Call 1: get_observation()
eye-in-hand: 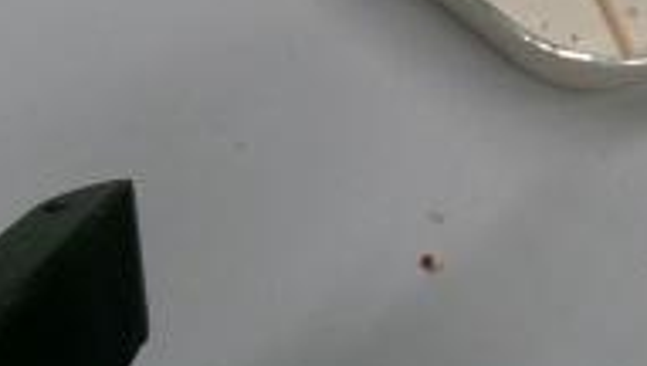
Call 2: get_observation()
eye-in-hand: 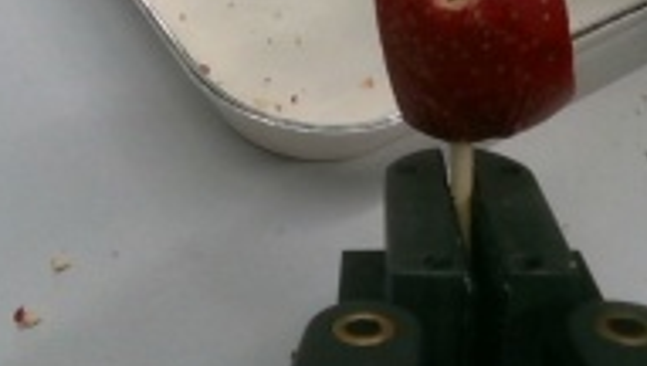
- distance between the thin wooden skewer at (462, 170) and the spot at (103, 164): 8.5 centimeters
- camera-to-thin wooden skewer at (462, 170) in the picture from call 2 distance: 8.9 centimeters
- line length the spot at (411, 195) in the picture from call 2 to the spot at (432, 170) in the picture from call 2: 0.7 centimeters
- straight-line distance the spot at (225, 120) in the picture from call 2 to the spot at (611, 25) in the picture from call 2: 8.9 centimeters
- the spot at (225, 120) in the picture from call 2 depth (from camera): 15.8 centimeters
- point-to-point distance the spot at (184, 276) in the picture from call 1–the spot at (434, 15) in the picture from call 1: 8.7 centimeters
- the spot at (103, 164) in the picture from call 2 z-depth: 14.9 centimeters
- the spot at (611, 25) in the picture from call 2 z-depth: 16.2 centimeters
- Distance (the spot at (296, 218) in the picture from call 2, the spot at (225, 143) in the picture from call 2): 2.3 centimeters
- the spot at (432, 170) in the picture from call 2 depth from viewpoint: 9.6 centimeters
